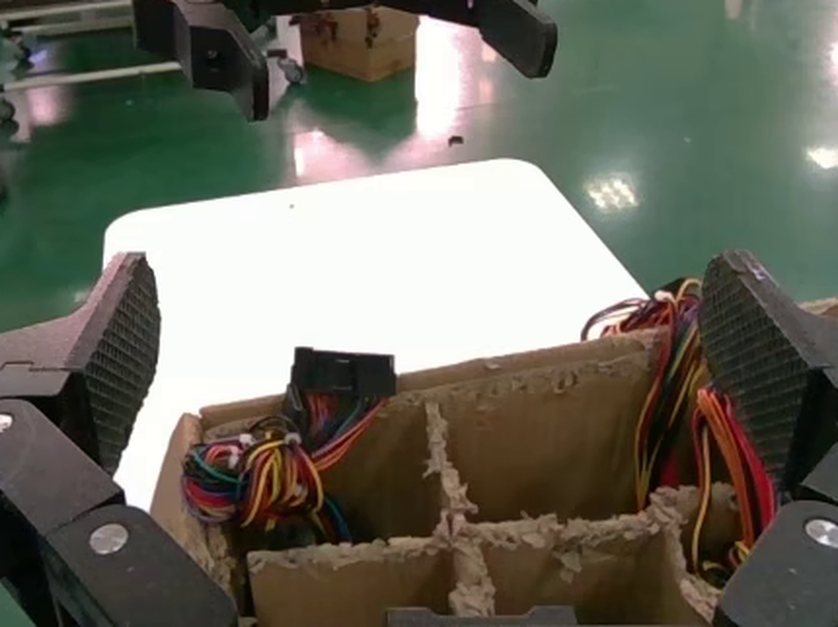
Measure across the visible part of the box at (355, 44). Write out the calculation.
True size ≈ 44.7 cm
Edge pixels: (303, 44), (414, 44)
Size in pixels = 414 - 303 = 111 px
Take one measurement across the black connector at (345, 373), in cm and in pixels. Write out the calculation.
True size ≈ 5.1 cm
Edge pixels: (291, 368), (396, 378)
Size in pixels = √((396 - 291)² + (378 - 368)²) = 105 px
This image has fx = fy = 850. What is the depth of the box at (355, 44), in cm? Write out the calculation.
Depth = focal length × true size / size in pixels = 850 × 44.7 / 111 = 342.3 cm
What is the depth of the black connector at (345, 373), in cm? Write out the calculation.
Depth = focal length × true size / size in pixels = 850 × 5.1 / 105 = 41.3 cm
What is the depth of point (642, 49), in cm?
344.4
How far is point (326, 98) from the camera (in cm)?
317.8
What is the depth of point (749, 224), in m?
2.394
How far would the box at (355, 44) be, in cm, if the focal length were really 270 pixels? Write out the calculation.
Depth = focal length × true size / size in pixels = 270 × 44.7 / 111 = 108.7 cm
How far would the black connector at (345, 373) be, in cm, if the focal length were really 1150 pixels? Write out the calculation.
Depth = focal length × true size / size in pixels = 1150 × 5.1 / 105 = 55.9 cm
